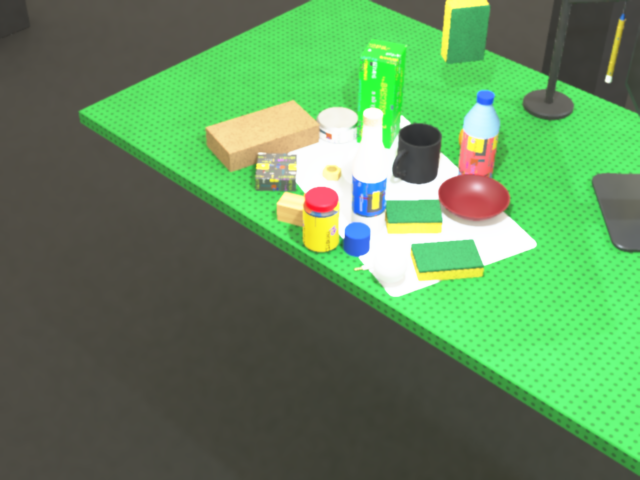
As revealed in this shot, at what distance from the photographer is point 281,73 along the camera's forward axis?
6.996 ft

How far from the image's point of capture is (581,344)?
152.0 cm

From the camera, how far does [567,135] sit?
1.961 meters

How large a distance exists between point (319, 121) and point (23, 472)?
3.631ft

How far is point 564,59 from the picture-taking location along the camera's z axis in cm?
305.4

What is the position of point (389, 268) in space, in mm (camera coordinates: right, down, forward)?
(111, 46, 1586)

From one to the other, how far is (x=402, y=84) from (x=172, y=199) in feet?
4.537

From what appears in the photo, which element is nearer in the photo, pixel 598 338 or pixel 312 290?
pixel 598 338

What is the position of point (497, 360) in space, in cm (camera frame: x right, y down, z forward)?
(26.8, 18.2, 149.3)

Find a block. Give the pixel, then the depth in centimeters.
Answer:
(290, 209), 171.9 centimeters

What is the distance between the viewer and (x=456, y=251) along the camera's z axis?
164.6 cm

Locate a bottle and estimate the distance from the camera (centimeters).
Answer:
(370, 175), 163.1 centimeters

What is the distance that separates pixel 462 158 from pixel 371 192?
0.805 feet

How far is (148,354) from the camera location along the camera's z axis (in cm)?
260.2

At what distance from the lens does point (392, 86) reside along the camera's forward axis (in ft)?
5.990

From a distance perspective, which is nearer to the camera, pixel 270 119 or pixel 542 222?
pixel 542 222

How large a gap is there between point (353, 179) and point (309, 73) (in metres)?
0.545

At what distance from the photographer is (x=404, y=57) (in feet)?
6.081

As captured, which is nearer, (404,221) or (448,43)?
(404,221)
